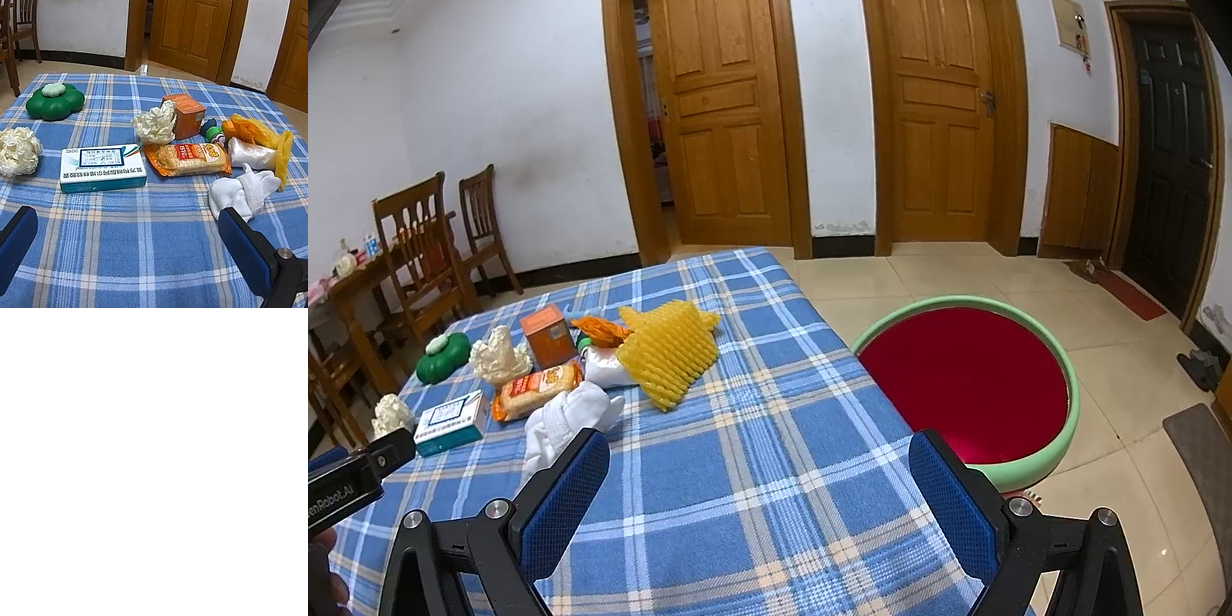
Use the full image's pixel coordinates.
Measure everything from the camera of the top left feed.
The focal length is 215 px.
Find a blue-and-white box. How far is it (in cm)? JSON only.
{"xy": [102, 167], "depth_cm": 22.3}
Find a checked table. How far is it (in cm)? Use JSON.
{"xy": [125, 250], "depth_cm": 17.3}
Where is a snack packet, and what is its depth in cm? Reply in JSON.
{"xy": [188, 159], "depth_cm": 23.8}
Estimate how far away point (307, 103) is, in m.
1.683
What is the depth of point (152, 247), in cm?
17.6
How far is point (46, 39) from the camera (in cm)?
199.2
